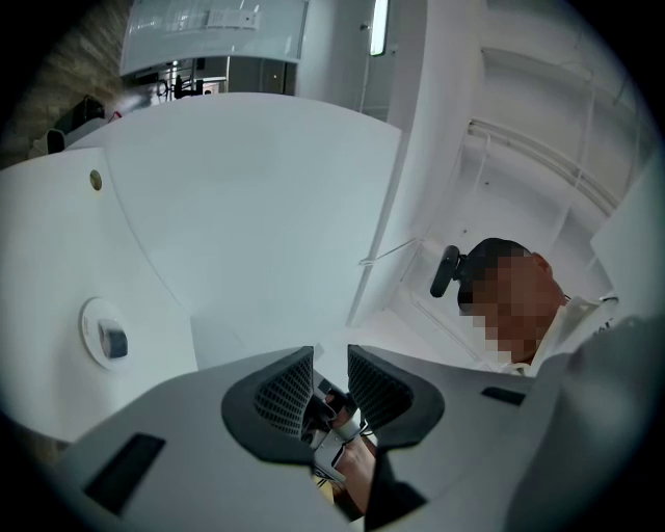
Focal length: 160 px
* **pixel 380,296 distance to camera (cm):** 229
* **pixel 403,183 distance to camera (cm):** 106
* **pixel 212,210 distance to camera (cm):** 50
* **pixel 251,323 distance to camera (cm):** 102
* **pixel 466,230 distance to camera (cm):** 164
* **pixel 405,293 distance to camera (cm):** 247
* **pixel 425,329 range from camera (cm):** 235
